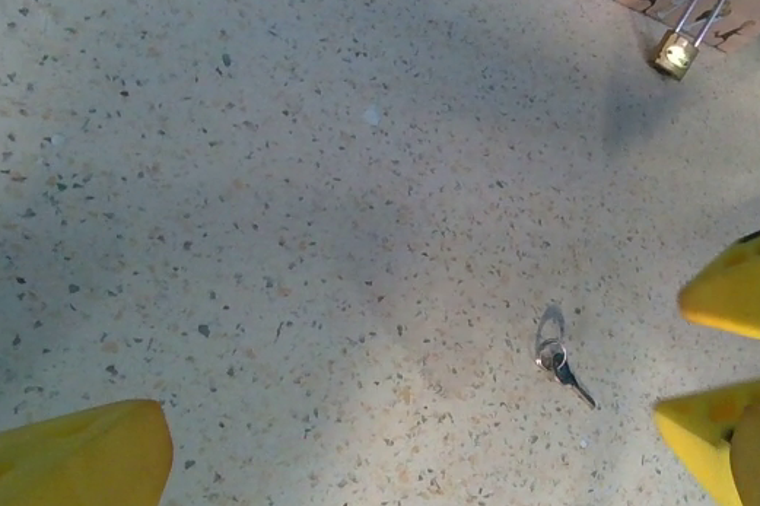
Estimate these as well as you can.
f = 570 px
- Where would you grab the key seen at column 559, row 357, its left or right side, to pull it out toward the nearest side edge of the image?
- Right.
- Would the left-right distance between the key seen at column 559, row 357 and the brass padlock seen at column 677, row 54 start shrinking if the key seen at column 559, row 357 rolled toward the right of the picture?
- Yes.
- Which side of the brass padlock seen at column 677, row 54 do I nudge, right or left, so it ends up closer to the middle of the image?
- Right.
